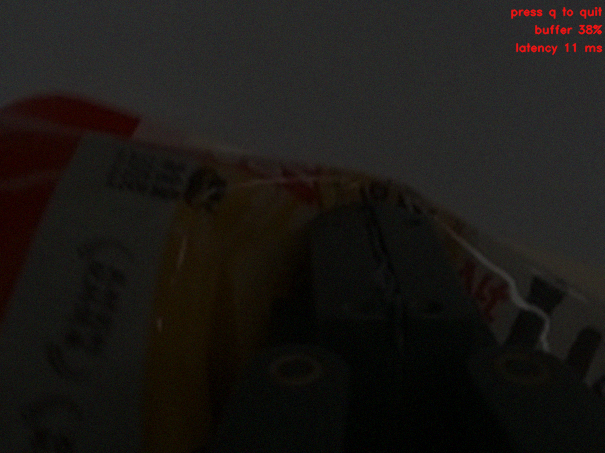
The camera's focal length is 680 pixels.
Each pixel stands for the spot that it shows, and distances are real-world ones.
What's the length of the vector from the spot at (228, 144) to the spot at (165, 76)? Around 1.8 centimetres, point to point.
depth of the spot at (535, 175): Estimated at 12.3 centimetres.
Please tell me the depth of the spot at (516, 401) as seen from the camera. 6.5 centimetres, roughly.
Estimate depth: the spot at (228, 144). Approximately 12.2 centimetres.
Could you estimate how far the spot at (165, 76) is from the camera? About 12.5 centimetres.
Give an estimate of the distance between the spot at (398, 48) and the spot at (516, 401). Around 8.3 centimetres.
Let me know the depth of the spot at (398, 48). Looks like 13.0 centimetres.
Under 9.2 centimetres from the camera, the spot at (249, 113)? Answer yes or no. No.
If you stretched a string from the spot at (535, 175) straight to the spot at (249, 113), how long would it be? Just about 5.3 centimetres.
